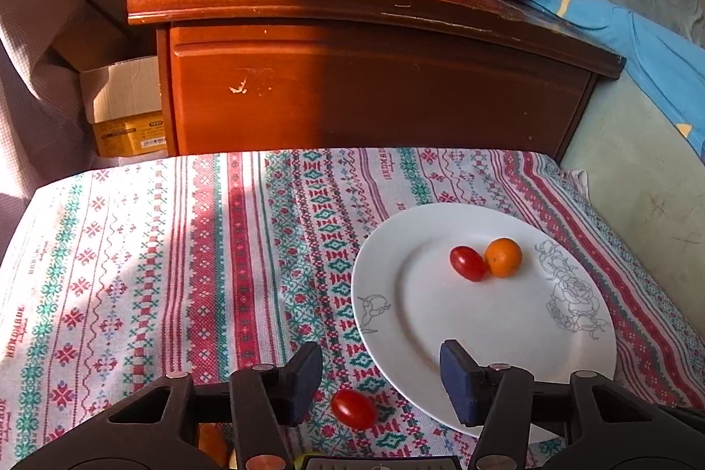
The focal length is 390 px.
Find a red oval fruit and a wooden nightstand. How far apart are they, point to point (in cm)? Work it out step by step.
Red oval fruit: pixel (467, 263), depth ≈ 28.5 cm
Wooden nightstand: pixel (274, 56), depth ≈ 29.2 cm
Difference across the image ≈ 23.1 cm
Depth difference = 29.2 - 28.5 = 0.7 cm
Distance = √(difference across the image² + depth difference²) = √(23.1² + 0.7²) = 23.1 cm
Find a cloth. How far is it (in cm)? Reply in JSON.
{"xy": [207, 265], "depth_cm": 25.8}
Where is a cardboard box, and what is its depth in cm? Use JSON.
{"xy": [122, 101], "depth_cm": 37.6}
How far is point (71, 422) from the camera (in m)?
0.158
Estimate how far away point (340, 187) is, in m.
0.334
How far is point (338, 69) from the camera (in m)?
0.315
